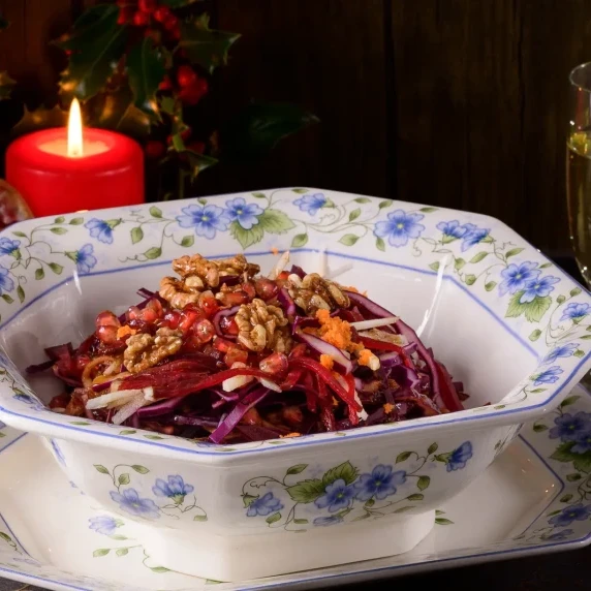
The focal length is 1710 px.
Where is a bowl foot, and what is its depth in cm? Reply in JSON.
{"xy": [282, 547], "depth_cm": 64.8}
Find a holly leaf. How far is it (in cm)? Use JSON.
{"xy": [260, 129], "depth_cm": 98.7}
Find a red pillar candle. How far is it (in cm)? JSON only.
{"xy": [75, 168], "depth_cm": 92.8}
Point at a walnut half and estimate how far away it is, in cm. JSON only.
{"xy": [151, 348], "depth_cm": 68.0}
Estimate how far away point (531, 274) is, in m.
0.719
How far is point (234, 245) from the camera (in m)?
0.788
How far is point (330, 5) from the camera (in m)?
0.997
